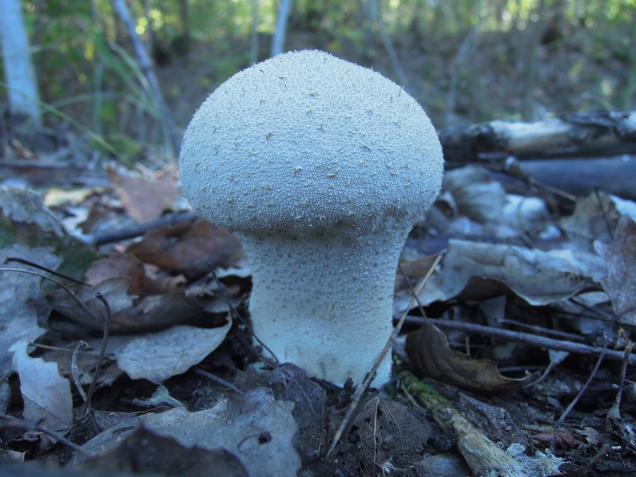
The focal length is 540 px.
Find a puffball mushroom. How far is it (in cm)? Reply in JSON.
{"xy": [314, 201], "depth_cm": 12.1}
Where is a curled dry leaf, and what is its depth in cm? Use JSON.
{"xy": [512, 274], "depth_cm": 17.7}
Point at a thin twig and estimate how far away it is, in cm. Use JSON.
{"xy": [377, 361], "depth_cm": 15.2}
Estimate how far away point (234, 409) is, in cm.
12.2
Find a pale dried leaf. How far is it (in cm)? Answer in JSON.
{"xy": [168, 352], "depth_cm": 15.2}
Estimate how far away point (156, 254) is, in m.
0.199
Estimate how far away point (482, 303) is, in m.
0.180
